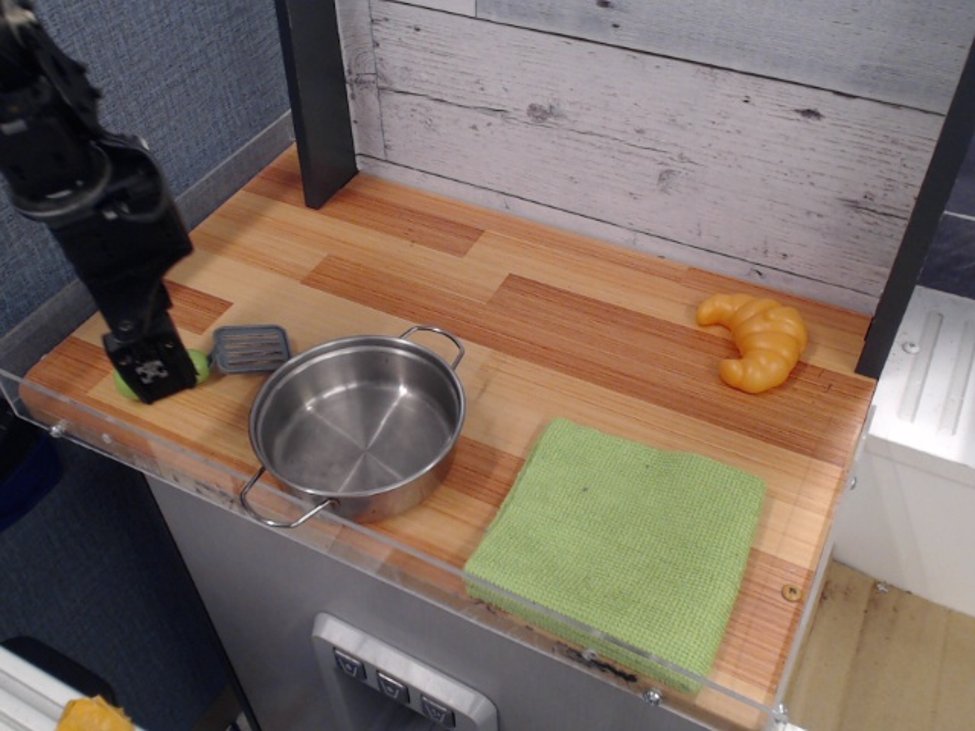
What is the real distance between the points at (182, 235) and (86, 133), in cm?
5.8
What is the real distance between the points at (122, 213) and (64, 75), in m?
0.056
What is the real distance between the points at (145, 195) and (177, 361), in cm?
7.5
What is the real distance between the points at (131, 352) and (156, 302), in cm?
8.3
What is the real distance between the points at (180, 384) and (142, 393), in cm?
1.9
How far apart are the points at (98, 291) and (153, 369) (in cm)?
3.9
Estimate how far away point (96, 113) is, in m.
0.364
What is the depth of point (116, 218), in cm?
37.1
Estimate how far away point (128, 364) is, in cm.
39.4
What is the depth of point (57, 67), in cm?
32.7
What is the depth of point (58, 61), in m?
0.332
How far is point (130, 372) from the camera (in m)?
0.397
